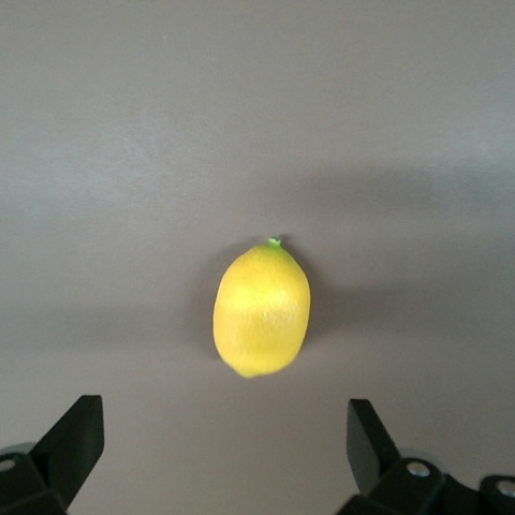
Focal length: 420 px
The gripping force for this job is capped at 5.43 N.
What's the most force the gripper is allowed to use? 5.43 N
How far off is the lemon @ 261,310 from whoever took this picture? It's about 25cm away.
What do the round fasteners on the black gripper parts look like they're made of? Shiny metal
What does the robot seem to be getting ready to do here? Pick up the lemon
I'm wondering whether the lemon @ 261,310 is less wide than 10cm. Yes.
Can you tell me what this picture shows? A yellow lemon with a green tip sits alone on a plain grey surface, with two black gripper fingers reaching in from the bottom corners.
